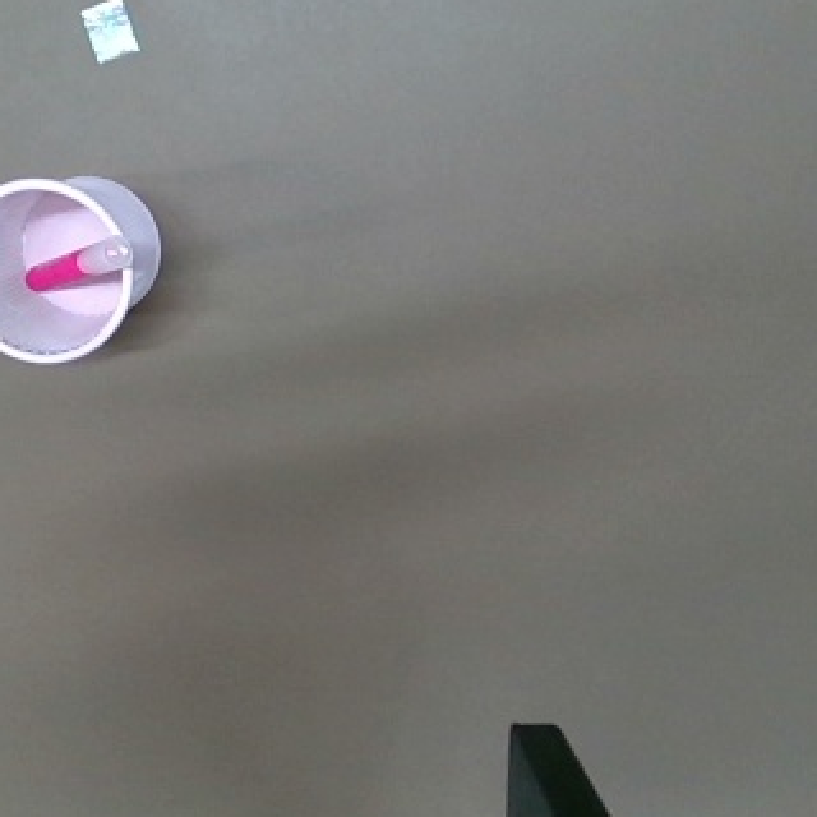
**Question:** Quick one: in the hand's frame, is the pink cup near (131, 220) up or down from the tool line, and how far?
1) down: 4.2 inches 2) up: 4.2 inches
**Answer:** 2

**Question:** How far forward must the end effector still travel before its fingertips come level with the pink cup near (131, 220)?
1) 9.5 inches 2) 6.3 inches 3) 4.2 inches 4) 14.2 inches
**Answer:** 4

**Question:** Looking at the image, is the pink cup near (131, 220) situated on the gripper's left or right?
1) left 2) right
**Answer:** 1

